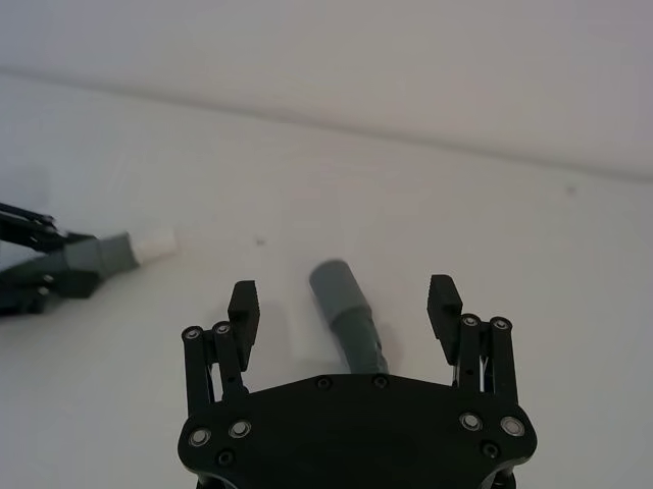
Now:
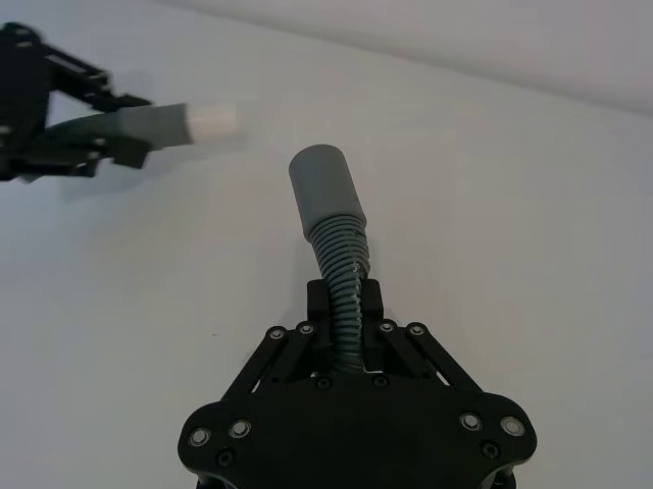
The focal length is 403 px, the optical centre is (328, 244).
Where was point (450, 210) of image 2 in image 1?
[380, 250]
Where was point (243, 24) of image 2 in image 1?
[159, 97]
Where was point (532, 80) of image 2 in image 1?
[422, 136]
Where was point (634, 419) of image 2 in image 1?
[551, 395]
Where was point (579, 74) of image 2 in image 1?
[457, 130]
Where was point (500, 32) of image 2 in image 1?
[393, 99]
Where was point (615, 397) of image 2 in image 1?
[536, 382]
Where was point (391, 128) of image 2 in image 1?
[316, 185]
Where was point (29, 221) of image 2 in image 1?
out of view
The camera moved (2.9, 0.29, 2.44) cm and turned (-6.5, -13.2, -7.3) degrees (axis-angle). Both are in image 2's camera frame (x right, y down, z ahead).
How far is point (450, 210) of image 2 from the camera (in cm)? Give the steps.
In image 1: (380, 250)
Lens distortion: small
Without the rotation = (380, 250) rotated by (6.5, 13.2, 7.3) degrees = (481, 216)
Disparity in x = 481 − 450 = 31 px
Pixels from centre = 481 − 328 = 153 px
Depth = (focal length × move right − pixels from centre × move ahead) / disparity = (403 × 2.9 − 153 × 2.44) / 31 = (1168.7 − 373.32) / 31 = 795.38 / 31 = 25.7 cm
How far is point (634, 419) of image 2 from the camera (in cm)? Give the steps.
In image 1: (551, 395)
Lens distortion: small
Without the rotation = (551, 395) rotated by (6.5, 13.2, 7.3) degrees = (656, 401)
Disparity in x = 656 − 634 = 22 px
Pixels from centre = 656 − 328 = 328 px
Depth = (focal length × move right − pixels from centre × move ahead) / disparity = (403 × 2.9 − 328 × 2.44) / 22 = (1168.7 − 800.32) / 22 = 368.38 / 22 = 16.7 cm
